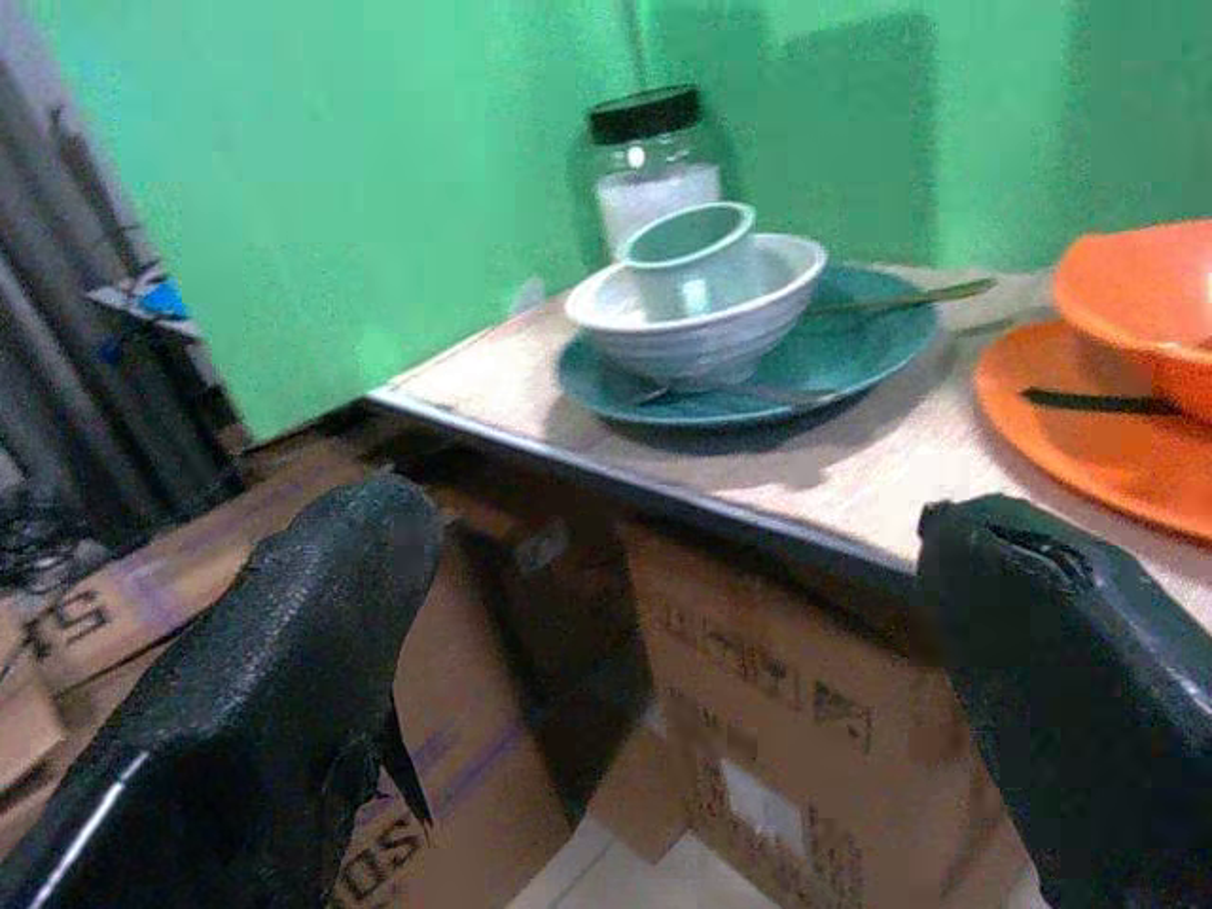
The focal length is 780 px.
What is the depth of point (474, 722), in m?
0.762
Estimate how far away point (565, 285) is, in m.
0.671
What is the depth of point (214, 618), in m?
0.067
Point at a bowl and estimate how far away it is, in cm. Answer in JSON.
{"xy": [705, 351], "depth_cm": 40.7}
